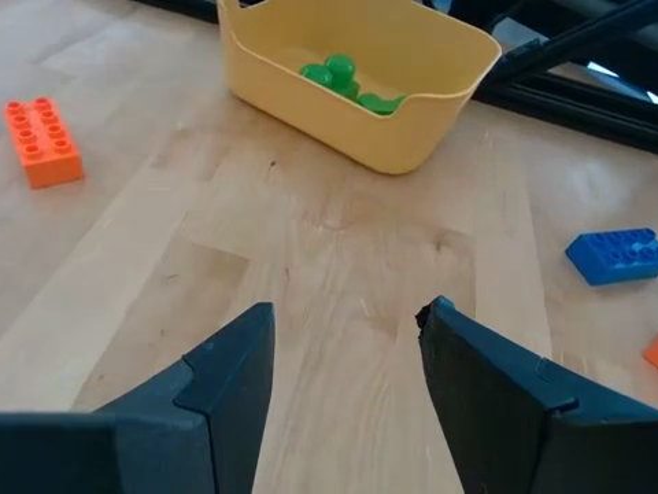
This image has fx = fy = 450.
How far is the surface at column 56, row 391 from where the picture was taken in cm?
Roughly 19.2 cm from the viewpoint.
Which sits closer to the camera, the surface at column 374, row 426 or the surface at column 172, row 166, in this frame?
The surface at column 374, row 426, by the look of it.
Please identify which of the surface at column 388, row 187 and the surface at column 321, row 347 is nearest the camera.
The surface at column 321, row 347 is in front.
Measure the straight-line distance from the surface at column 321, row 347 to the surface at column 56, row 391. [cm]
~12.8 cm
What's the distance to the surface at column 144, row 299 from the camera position in cm?
I'd estimate 23.2 cm.
How far is the surface at column 122, row 313 from where the picture was taken in cm?
That's 22.4 cm.
